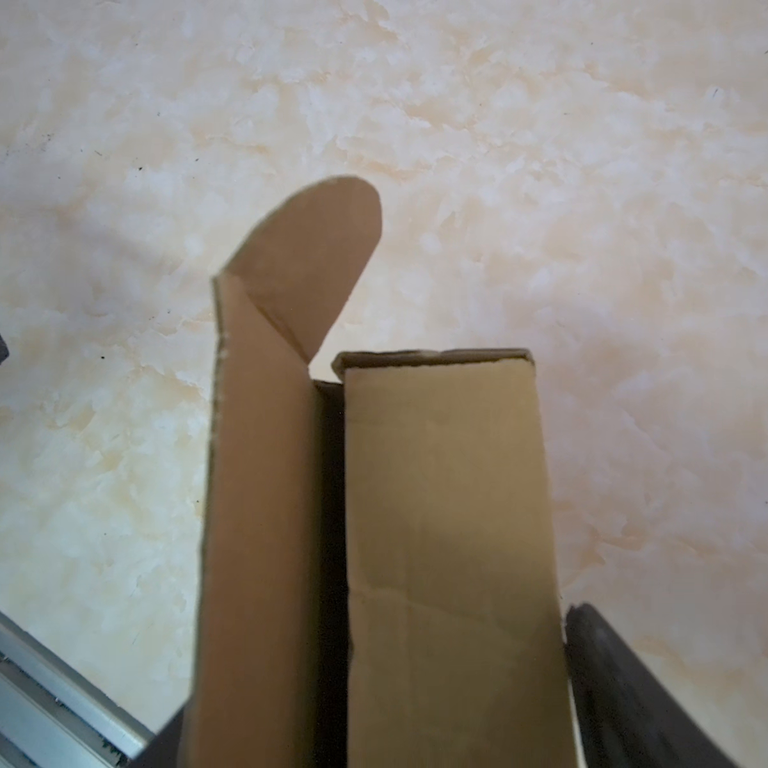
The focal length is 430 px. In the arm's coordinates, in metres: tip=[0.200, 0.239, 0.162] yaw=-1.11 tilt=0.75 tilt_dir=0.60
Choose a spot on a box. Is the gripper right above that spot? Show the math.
Box: at (426, 526)
Going straight down, the gripper lands at: (457, 561)
Offset right in the picture ≈ 0.003 m
Offset up in the picture ≈ 0.021 m
Picture right, in the arm's axes = (cos(yaw), sin(yaw)) = (cos(-1.11), sin(-1.11)) = (0.445, -0.896)
Picture up, in the arm's axes = (-sin(yaw), cos(yaw)) = (0.896, 0.445)
Move = offset right × picture right + offset up × picture up = 0.003 × (0.445, -0.896) + 0.021 × (0.896, 0.445) = (0.020, 0.007) m
New position = tip + move = (0.200, 0.239) + (0.020, 0.007) = (0.220, 0.246) m
Length of the move = √(0.020² + 0.007²) = 0.021 m
Lined up (within 0.02 m)? 0.021 ≥ 0.02, so no
